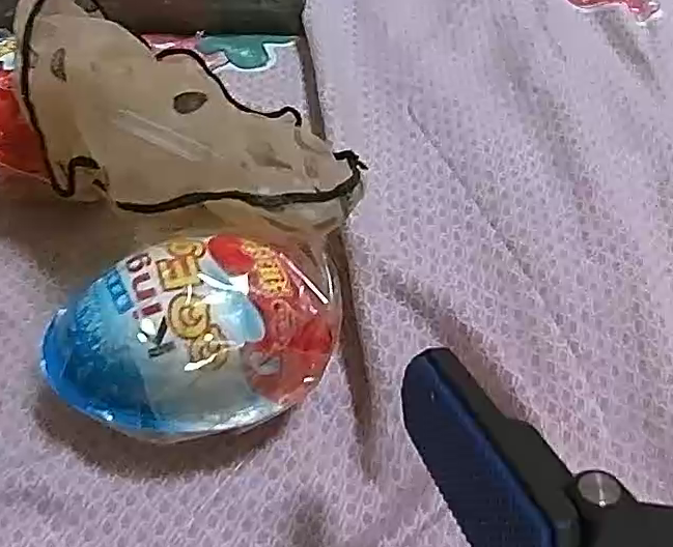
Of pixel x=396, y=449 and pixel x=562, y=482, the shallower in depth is pixel x=562, y=482.
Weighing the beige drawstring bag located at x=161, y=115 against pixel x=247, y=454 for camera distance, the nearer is the beige drawstring bag located at x=161, y=115.
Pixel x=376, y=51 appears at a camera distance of 25.6 centimetres.
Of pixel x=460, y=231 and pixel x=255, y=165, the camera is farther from pixel x=460, y=231.
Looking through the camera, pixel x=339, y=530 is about 16.0 centimetres away.
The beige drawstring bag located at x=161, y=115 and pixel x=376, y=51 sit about 14.1 centimetres from each other.
